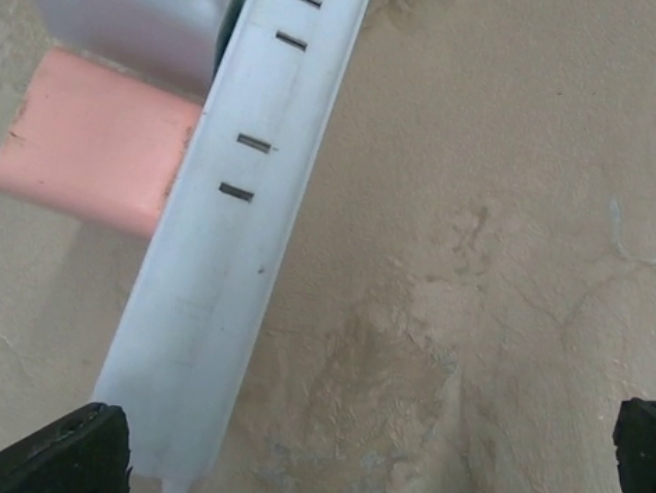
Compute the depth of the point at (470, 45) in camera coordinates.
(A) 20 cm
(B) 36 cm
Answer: (A)
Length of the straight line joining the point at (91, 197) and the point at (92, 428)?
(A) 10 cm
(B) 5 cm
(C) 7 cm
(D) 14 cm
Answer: (C)
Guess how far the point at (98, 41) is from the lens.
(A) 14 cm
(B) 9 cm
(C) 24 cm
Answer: (A)
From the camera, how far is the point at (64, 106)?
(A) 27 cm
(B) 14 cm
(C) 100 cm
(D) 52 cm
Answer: (B)
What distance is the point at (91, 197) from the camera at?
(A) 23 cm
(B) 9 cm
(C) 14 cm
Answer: (C)
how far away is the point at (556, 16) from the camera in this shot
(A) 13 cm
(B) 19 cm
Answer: (B)
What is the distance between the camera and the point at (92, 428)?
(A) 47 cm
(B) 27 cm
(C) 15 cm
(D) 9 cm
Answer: (D)
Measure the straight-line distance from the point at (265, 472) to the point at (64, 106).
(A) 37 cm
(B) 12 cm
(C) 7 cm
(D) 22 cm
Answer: (B)
